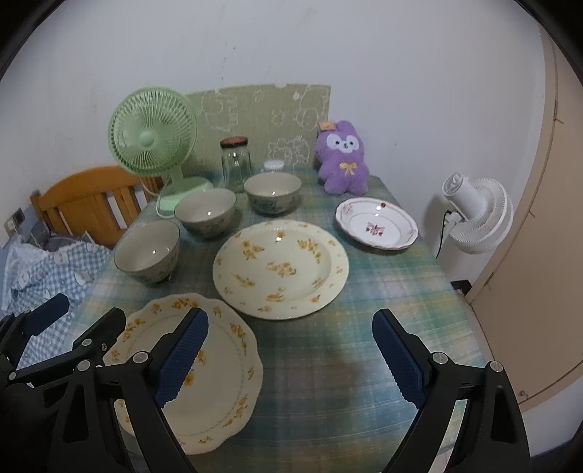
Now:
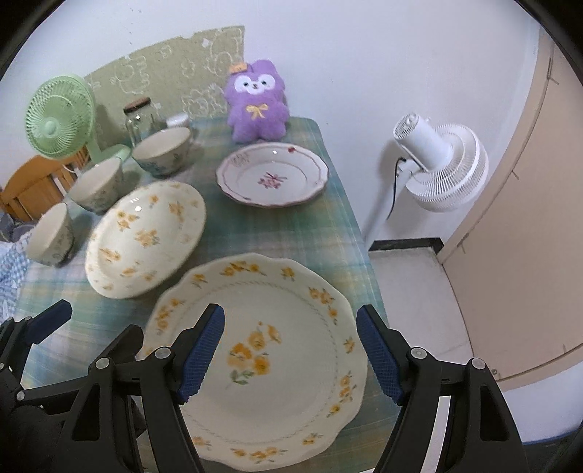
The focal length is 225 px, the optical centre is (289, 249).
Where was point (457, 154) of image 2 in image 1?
[490, 205]
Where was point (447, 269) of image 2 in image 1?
[475, 308]
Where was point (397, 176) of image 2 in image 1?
[444, 226]
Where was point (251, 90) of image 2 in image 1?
[342, 148]
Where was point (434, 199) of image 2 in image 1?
[473, 244]
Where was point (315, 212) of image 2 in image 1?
[412, 254]
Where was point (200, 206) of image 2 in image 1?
[338, 245]
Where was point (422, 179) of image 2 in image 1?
[464, 228]
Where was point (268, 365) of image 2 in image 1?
hidden
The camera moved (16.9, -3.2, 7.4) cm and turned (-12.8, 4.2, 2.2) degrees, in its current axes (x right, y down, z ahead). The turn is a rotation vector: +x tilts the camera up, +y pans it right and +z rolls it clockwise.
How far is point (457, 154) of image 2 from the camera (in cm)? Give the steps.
Match in image 1: (490, 205)
Lens distortion: too large to triangulate
Depth ≈ 42.0 cm
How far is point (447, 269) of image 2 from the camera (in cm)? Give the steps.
Match in image 1: (475, 308)
Lens distortion: too large to triangulate
Depth ≈ 106.4 cm
